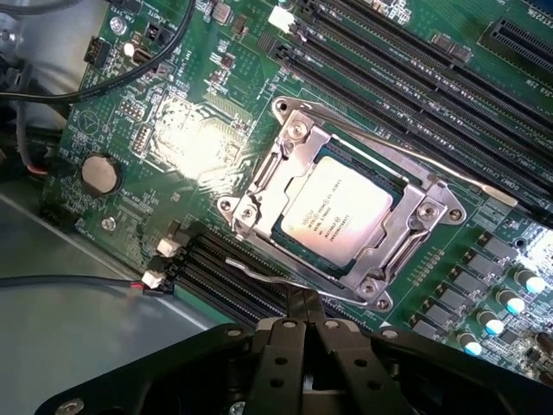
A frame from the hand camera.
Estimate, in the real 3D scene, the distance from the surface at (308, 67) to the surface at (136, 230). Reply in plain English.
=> About 12.3cm apart.
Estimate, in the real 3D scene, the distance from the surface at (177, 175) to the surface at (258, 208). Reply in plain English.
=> About 4.6cm apart.
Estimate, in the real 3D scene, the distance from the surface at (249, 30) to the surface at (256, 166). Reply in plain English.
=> About 6.1cm apart.
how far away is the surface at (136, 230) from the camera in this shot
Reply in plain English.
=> 18.6cm.
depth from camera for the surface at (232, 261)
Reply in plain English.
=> Depth: 17.6cm.
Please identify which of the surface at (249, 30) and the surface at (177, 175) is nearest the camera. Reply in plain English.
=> The surface at (249, 30) sits closer.
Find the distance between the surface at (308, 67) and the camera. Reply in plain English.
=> It's roughly 14.7cm from the lens.
